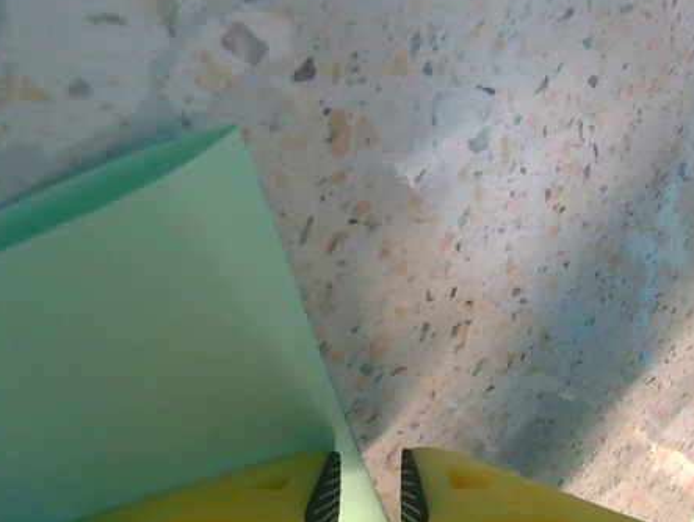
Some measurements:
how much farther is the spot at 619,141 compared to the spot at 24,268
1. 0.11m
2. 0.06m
2

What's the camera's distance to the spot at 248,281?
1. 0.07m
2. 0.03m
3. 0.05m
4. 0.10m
1

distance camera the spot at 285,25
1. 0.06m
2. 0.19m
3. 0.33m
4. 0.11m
1

